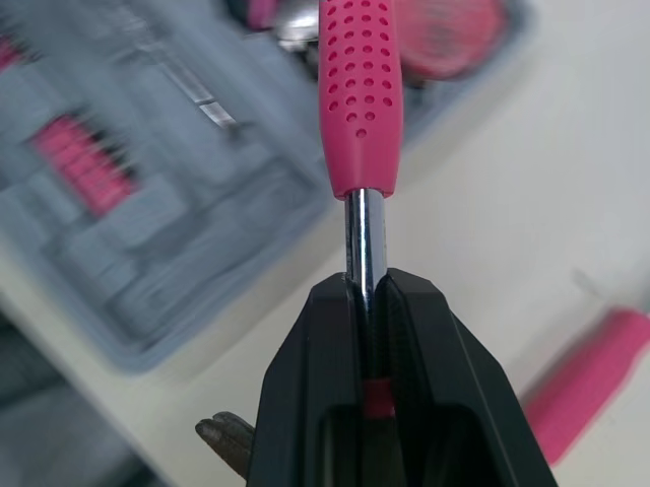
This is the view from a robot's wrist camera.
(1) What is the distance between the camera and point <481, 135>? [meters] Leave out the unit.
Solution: 0.196
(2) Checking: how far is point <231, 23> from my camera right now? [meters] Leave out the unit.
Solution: 0.181
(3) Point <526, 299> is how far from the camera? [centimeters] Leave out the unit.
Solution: 18.9
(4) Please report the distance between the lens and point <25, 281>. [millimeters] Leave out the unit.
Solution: 174
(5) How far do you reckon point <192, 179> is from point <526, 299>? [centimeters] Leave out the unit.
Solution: 16.4
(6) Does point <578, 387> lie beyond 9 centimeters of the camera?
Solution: yes
